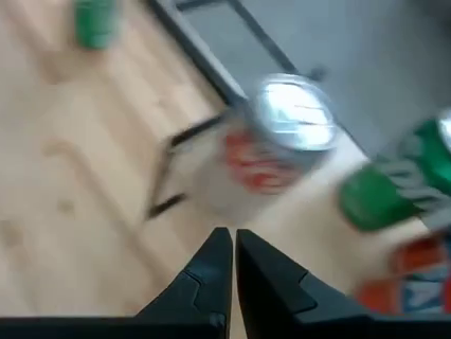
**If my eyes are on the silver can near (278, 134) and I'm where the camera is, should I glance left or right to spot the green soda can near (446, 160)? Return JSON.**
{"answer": "right"}

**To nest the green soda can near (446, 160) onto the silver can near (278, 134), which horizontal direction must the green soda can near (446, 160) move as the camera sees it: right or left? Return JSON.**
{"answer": "left"}

